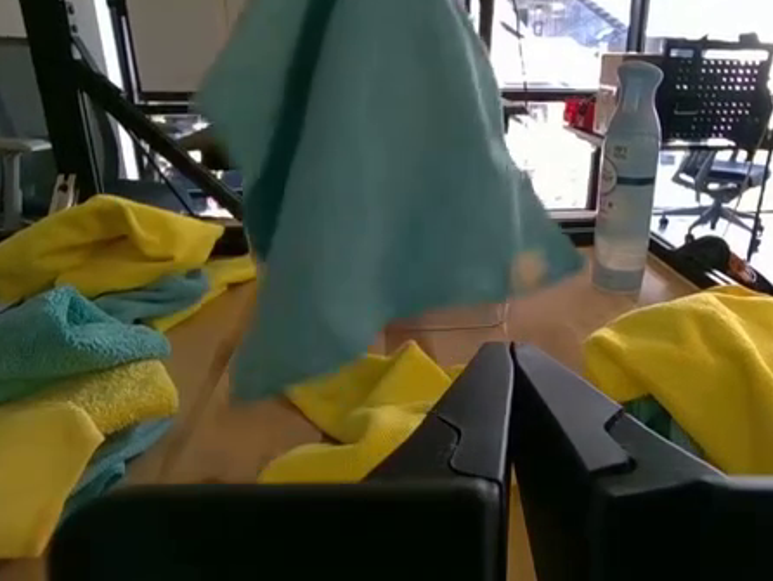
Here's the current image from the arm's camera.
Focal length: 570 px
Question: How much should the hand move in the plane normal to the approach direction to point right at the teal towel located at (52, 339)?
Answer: Move the gripper 250mm to the left and 97mm down.

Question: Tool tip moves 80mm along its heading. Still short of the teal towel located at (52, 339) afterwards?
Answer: yes

